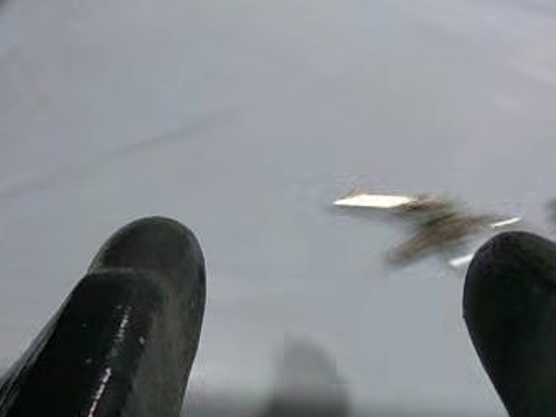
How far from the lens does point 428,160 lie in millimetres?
296

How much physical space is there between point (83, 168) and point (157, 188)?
0.025 metres

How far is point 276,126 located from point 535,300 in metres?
0.214

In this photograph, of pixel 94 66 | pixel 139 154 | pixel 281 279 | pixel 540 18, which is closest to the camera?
pixel 281 279

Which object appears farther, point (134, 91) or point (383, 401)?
point (134, 91)

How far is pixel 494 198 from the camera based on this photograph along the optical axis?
0.908 ft

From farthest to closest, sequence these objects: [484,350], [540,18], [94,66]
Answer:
[540,18]
[94,66]
[484,350]

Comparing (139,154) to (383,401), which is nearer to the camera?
(383,401)

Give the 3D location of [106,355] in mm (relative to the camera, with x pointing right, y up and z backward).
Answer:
(-17, -14, -65)

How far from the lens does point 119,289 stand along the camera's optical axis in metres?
0.074

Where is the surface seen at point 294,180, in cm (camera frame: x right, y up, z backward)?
(0.7, 1.0, -24.9)

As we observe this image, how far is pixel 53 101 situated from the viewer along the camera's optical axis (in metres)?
0.257

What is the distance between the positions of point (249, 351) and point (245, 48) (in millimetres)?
248

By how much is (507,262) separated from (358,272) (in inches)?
4.49

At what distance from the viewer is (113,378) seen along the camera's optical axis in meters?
0.063

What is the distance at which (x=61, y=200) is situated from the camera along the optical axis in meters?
0.200

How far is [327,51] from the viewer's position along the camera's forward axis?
1.352 feet

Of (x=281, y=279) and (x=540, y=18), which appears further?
(x=540, y=18)

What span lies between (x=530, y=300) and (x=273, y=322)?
3.85 inches

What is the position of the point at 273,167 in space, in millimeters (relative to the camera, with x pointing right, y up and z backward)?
(-1, 16, -255)

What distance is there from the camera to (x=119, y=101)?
0.273 m

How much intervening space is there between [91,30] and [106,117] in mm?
105

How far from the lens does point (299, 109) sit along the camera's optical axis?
314 mm
